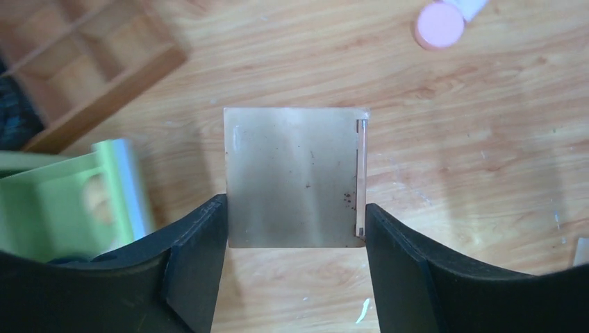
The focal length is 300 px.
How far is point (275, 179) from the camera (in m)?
0.133
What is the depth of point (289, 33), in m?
0.384
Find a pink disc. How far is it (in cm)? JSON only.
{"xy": [440, 20], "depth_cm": 36.0}
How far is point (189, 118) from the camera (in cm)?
38.7
